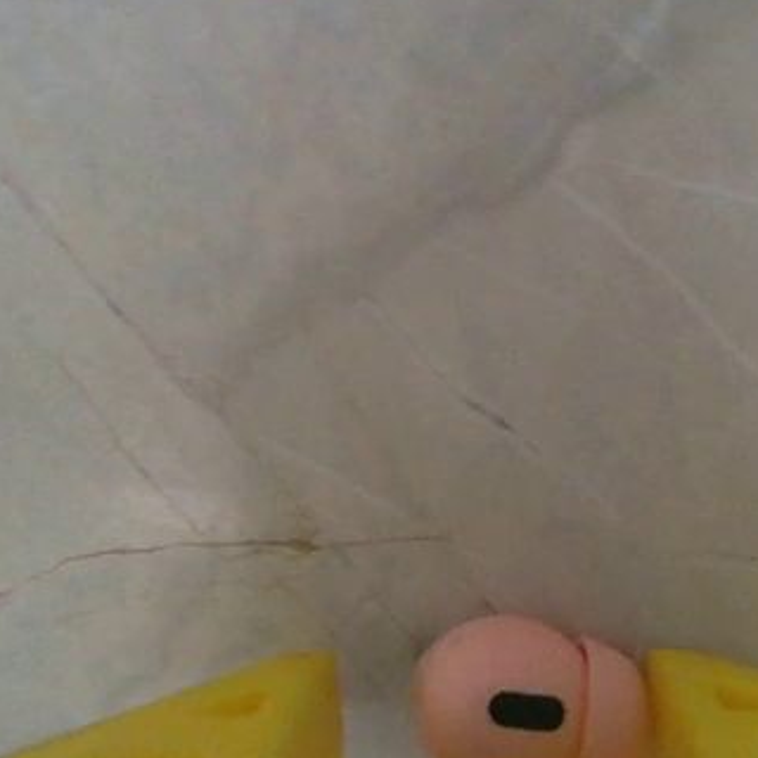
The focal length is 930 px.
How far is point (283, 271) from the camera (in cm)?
8.0
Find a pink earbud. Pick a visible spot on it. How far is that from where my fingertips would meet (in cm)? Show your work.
Where the fingertips would meet: at (489, 700), depth ~ 9.3 cm
Pink earbud: at (524, 702), depth ~ 8.4 cm
Forward = object depth - fingertip depth = 8.4 - 9.3 = -0.9 cm
Right of the fingertips ~ 0.3 cm
Down from the fingertips ~ -0.3 cm
Total distance = sqrt(forward**2 + right**2 + down**2) = sqrt((-0.9)**2 + 0.3**2 + (-0.3)**2) = 1.0 cm
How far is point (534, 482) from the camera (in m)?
0.085
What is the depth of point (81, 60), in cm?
7.6
